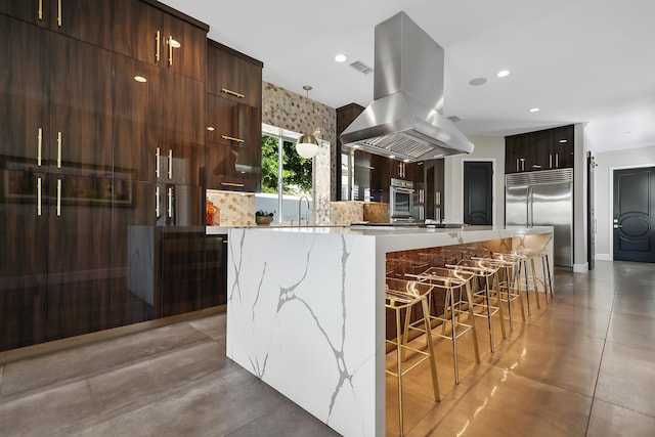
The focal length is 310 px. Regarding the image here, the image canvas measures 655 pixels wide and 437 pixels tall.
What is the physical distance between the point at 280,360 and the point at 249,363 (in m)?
0.36

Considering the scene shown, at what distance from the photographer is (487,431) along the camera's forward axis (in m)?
1.40

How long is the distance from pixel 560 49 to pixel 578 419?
3.47m

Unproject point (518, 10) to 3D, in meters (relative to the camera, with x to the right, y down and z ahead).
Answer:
(1.63, -1.77, 2.65)

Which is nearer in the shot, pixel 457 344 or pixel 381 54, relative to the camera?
pixel 457 344

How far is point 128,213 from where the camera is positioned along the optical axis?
8.22 feet

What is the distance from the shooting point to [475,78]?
3928 millimetres

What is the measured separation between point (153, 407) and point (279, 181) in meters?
3.40

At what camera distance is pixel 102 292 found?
7.86ft

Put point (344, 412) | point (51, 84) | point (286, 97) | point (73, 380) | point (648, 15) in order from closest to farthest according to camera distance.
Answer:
point (344, 412)
point (73, 380)
point (51, 84)
point (648, 15)
point (286, 97)

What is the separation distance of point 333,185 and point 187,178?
2505 mm

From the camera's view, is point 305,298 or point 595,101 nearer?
point 305,298

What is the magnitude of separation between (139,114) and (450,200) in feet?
19.3

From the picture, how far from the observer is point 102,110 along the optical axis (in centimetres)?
239

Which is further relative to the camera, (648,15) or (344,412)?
(648,15)

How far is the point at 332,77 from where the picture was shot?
3.97m

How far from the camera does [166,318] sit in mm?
2828

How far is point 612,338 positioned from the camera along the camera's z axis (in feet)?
8.15

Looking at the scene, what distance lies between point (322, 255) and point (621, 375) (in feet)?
6.65

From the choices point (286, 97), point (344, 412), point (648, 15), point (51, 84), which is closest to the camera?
point (344, 412)

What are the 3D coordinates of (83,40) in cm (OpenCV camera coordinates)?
(-181, -132, 231)

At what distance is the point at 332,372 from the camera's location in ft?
4.64

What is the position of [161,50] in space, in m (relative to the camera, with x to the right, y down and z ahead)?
(-1.45, -1.46, 2.71)
